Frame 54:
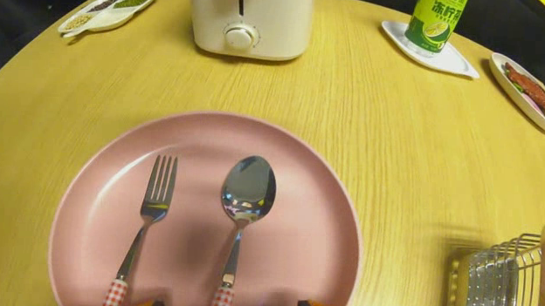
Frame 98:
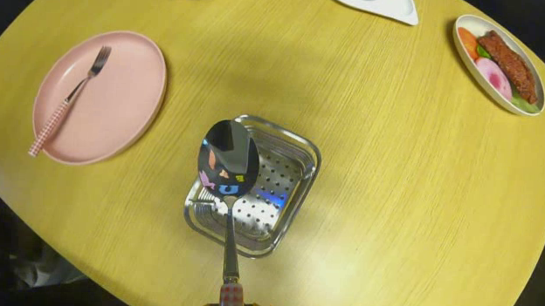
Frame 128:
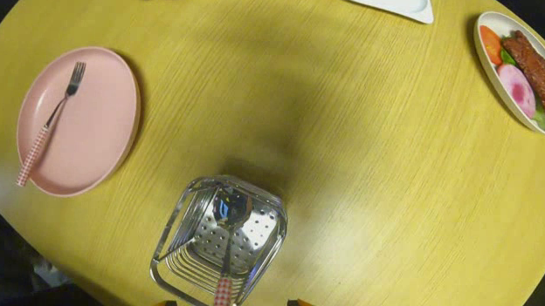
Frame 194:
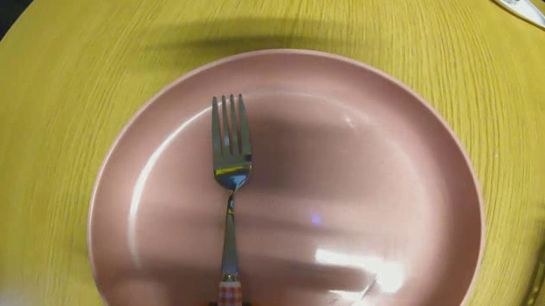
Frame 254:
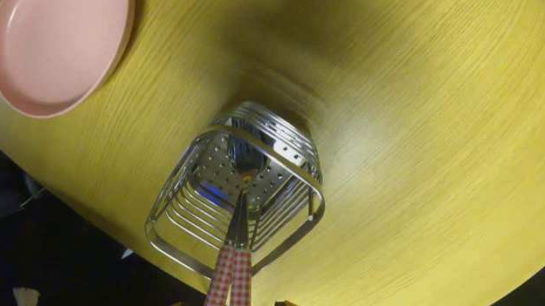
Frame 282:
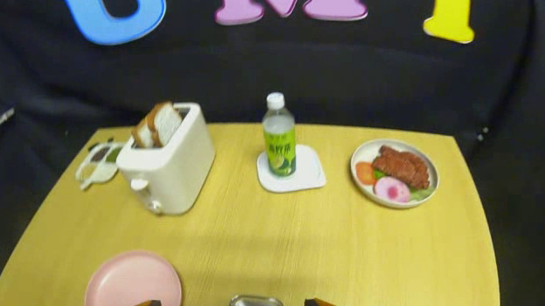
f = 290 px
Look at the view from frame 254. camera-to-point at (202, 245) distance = 27 cm.
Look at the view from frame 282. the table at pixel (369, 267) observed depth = 43 cm.
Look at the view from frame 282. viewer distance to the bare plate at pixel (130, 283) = 43 cm.
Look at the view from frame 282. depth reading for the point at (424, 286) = 39 cm.
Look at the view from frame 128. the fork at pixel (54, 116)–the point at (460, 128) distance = 49 cm.
